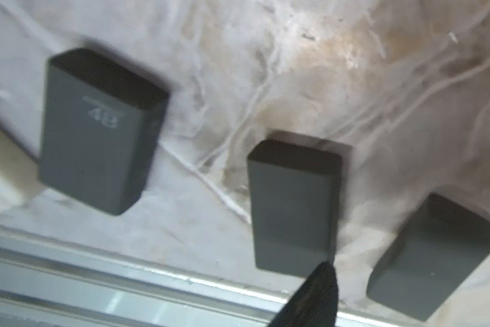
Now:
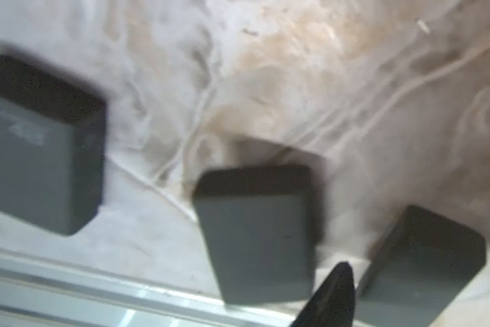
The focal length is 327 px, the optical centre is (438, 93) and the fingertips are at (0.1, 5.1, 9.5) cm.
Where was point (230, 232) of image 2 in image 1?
[274, 201]
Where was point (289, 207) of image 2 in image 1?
[322, 187]
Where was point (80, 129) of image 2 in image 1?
[149, 114]
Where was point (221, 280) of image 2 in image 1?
[257, 249]
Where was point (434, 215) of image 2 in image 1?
[450, 202]
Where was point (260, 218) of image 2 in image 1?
[299, 192]
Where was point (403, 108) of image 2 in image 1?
[431, 106]
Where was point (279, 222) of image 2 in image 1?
[312, 200]
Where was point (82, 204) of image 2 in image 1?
[133, 185]
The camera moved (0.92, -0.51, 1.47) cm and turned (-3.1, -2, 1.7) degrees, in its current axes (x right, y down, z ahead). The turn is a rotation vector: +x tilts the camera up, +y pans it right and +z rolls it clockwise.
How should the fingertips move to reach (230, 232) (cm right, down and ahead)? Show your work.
Match in image 1: (274, 201)
Lens distortion: small
Without the rotation = (274, 201) rotated by (3.1, 2, -1.7) degrees = (293, 185)
Disparity in x = 293 - 230 = 63 px
Pixels from centre = 293 - 438 = -145 px
Depth = (focal length · move right - pixels from centre · move ahead) / disparity = (327 · 0.92 - (-145) · 1.47) / 63 = (300.84 - (-213.15)) / 63 = 513.99 / 63 = 8.2 cm
Right of the camera ≈ -5.2 cm
Down from the camera ≈ 3.2 cm
Offset = (right, down, depth) - fingertips = (-5.2, 3.2, 8.2) - (0.1, 5.1, 9.5) = (-5.3, -1.9, -1.3) cm
Would the fingertips close on that exact spot? no
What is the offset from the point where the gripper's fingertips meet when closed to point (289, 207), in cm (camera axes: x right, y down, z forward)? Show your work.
Match in image 1: (322, 187)
Lens distortion: small
Without the rotation = (322, 187) rotated by (3.1, 2, -1.7) degrees = (339, 170)
Disparity in x = 339 - 289 = 50 px
Pixels from centre = 339 - 438 = -99 px
Depth = (focal length · move right - pixels from centre · move ahead) / disparity = (327 · 0.92 - (-99) · 1.47) / 50 = (300.84 - (-145.53)) / 50 = 446.37 / 50 = 8.9 cm
Right of the camera ≈ -4.1 cm
Down from the camera ≈ 2.9 cm
Offset = (right, down, depth) - fingertips = (-4.1, 2.9, 8.9) - (0.1, 5.1, 9.5) = (-4.2, -2.2, -0.6) cm
Would the fingertips close on that exact spot? no
